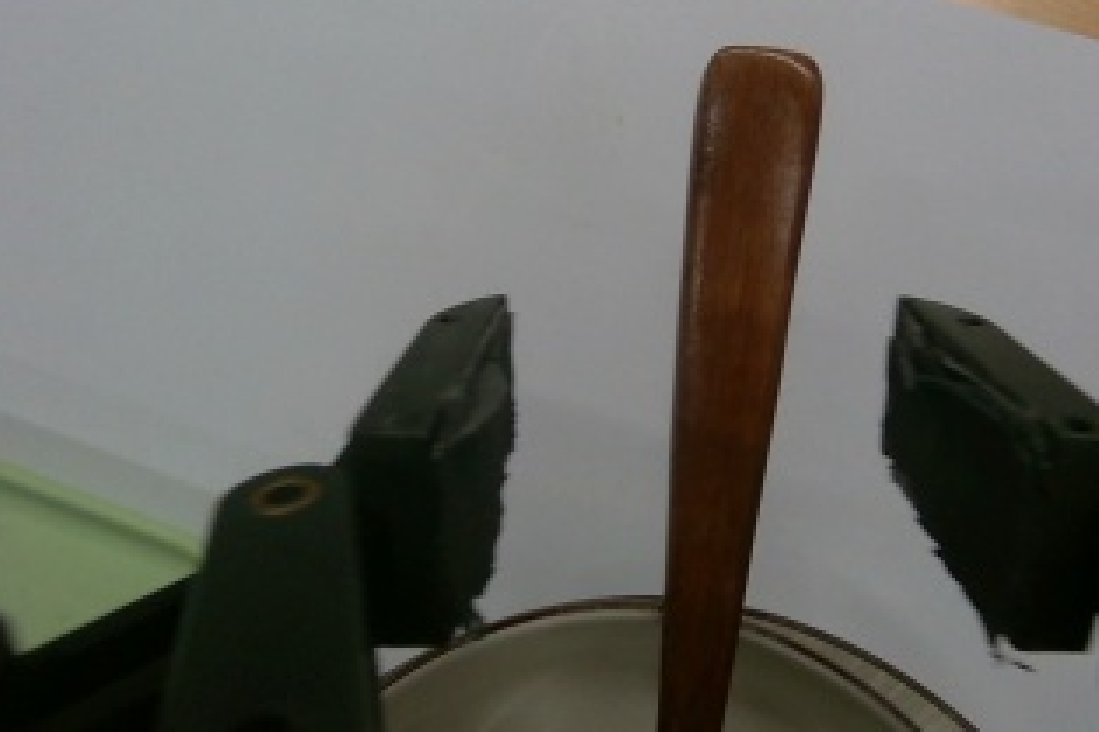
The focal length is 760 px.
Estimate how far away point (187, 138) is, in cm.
22.0
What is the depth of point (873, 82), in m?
0.242
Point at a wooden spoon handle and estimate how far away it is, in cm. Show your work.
Pixel: (757, 113)
Edges: (677, 385), (774, 396)
Apparent size = √((774 − 677)² + (396 − 385)²) = 98 px
True size ≈ 1.3 cm
Depth = focal length × true size ÷ apparent size = 760 × 1.3 ÷ 98 = 10.1 cm
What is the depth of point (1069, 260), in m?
0.219
